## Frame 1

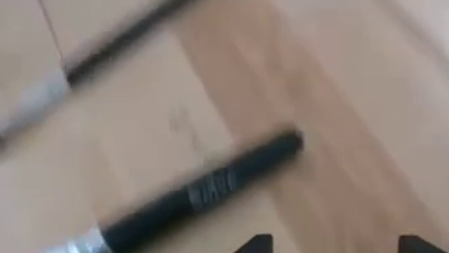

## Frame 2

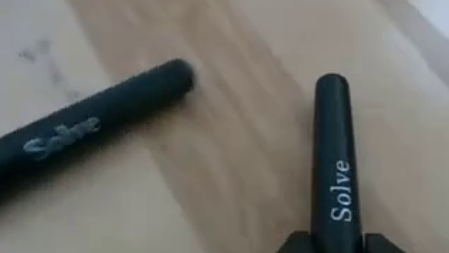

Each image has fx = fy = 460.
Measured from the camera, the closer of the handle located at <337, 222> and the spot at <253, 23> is the handle located at <337, 222>.
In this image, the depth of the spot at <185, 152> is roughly 12 cm.
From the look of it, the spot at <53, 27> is 14 cm from the camera.
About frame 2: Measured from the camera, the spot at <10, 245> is 11 cm away.
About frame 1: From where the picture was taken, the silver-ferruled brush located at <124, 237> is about 15 cm away.
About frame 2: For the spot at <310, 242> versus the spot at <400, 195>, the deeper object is the spot at <400, 195>.
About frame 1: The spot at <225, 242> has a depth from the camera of 15 cm.
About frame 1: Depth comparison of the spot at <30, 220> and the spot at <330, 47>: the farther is the spot at <330, 47>.
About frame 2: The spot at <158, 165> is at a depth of 12 cm.
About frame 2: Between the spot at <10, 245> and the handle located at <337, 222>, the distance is 7 cm.
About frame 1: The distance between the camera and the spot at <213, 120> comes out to 18 cm.
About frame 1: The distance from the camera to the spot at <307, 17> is 21 cm.
